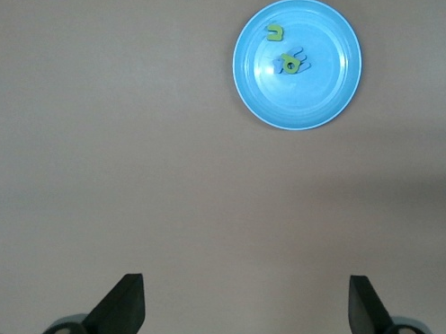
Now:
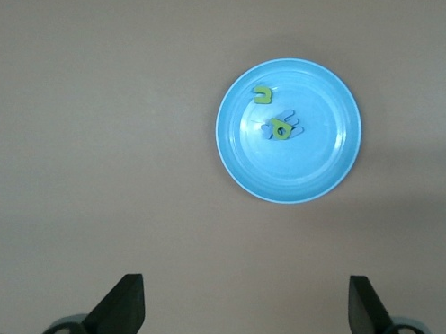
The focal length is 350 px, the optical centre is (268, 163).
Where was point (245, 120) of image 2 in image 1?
[258, 56]
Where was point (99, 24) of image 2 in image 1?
out of view
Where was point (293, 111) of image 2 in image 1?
[302, 48]
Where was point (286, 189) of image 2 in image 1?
[294, 118]
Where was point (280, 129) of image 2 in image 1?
[289, 64]
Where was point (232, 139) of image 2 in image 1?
[247, 73]
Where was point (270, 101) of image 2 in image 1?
[281, 39]
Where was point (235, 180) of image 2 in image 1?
[248, 111]
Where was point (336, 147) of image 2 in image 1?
[339, 80]
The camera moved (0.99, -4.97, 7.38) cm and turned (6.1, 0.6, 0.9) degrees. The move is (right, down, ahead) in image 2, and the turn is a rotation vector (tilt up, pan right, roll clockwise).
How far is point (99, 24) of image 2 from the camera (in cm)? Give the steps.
Same point in image 1: out of view, so can't triangulate
Depth ~ 50.1 cm
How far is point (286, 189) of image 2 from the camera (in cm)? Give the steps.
Same point in image 1: (294, 118)
Lens distortion: small
Corrected for the turn = (294, 118) rotated by (-6.1, -0.6, -0.9) degrees = (290, 155)
Parallax in y = 155 - 189 = -34 px
Pixels from centre = 155 - 163 = -8 px
Depth = (focal length * move down - pixels from centre * move ahead) / parallax = (350 * (-4.97) - (-8) * 7.38) / (-34) = (-1739.5 - (-59.04)) / (-34) = -1680.46 / (-34) = 49.4 cm
